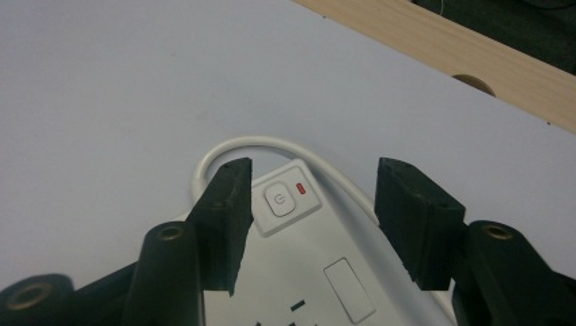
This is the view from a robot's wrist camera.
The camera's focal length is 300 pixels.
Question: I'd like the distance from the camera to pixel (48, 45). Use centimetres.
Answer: 23.2 cm

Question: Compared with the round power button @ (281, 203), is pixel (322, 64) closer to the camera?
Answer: no

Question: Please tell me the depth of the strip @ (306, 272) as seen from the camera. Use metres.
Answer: 0.149 m

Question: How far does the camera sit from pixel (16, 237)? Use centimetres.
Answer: 17.2 cm

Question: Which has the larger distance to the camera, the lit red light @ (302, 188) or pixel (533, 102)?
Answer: pixel (533, 102)

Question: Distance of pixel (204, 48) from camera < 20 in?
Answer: yes

